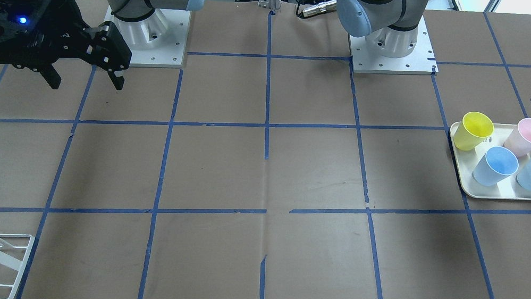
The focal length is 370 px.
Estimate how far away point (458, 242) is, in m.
0.835
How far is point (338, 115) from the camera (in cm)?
99.2
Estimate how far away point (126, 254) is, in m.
0.795
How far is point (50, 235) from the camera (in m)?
0.800
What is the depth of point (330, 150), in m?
0.942
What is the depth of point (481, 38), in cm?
116.2
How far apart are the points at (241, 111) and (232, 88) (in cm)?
8.8
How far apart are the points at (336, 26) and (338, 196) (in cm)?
57.8
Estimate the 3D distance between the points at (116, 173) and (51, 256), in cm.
21.6
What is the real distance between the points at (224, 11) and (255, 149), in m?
0.511
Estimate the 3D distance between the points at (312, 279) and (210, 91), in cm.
57.0
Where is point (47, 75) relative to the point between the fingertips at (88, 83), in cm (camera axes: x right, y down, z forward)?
-4.1, -0.5, -2.9
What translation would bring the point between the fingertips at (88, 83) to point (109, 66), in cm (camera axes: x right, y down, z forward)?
5.4, -1.4, -4.6
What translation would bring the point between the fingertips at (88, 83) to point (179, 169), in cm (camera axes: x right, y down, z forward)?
2.2, 13.9, 35.7
